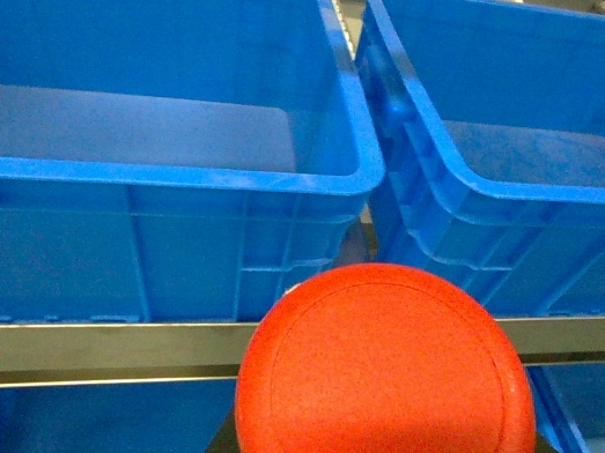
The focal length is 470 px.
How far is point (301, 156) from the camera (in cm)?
47.4
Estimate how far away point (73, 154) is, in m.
0.466
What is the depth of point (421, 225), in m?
0.338
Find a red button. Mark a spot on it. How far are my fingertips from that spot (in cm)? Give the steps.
Where the fingertips would meet: pixel (352, 347), depth ≈ 10.0 cm
Red button: pixel (385, 387), depth ≈ 6.4 cm
Forward = object depth − fingertip depth = 6.4 − 10.0 = -3.6 cm
Right of the fingertips ≈ 0.1 cm
Down from the fingertips ≈ -0.2 cm
Distance = √(forward² + right² + down²) = √((-3.6)² + 0.1² + (-0.2)²) = 3.6 cm
